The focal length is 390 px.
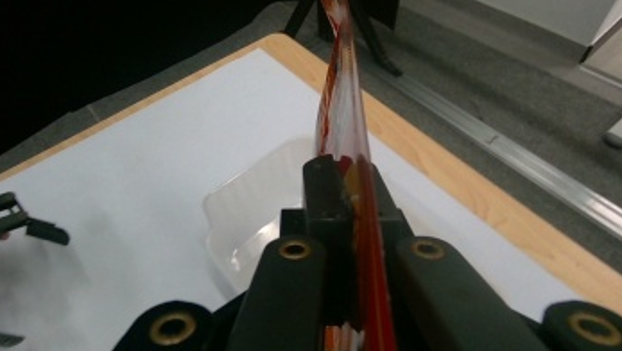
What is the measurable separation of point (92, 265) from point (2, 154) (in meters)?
1.134

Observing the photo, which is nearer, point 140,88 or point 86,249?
point 86,249

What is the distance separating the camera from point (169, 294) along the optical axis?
1.280ft

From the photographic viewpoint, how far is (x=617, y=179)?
4.009 ft

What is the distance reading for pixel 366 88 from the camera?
151.2cm

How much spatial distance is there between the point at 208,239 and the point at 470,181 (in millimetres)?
311

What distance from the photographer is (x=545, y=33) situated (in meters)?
1.567

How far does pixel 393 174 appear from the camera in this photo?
465 millimetres

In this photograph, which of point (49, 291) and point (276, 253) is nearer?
point (276, 253)

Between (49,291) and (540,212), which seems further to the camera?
(540,212)

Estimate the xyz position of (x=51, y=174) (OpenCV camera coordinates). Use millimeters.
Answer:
(-331, -1, 486)

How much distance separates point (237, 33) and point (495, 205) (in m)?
1.368

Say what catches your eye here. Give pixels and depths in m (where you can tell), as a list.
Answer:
- container (253, 210): 0.399 m
- bag (339, 101)

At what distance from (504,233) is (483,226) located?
0.032 meters

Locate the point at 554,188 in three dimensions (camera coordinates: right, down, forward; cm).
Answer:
(75.2, 4.1, 121.5)

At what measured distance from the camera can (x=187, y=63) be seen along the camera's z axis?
145.1cm

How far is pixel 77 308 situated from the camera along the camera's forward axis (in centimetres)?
38.5

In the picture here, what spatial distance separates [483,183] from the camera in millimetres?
470
